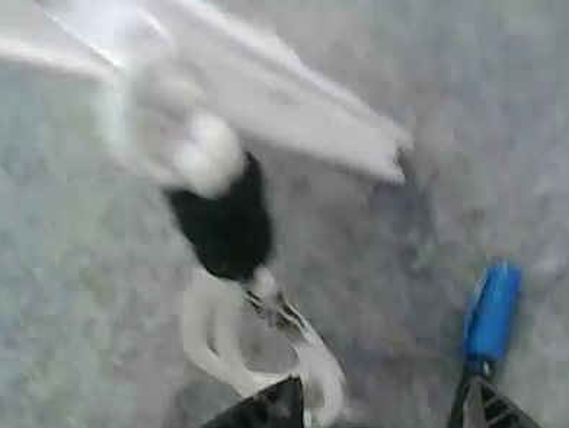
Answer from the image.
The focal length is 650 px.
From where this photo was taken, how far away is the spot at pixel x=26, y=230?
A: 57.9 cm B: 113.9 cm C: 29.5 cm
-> C
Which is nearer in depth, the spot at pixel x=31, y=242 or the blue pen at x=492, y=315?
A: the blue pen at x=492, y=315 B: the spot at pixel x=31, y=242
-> A
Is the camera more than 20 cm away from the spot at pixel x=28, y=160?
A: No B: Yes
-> B
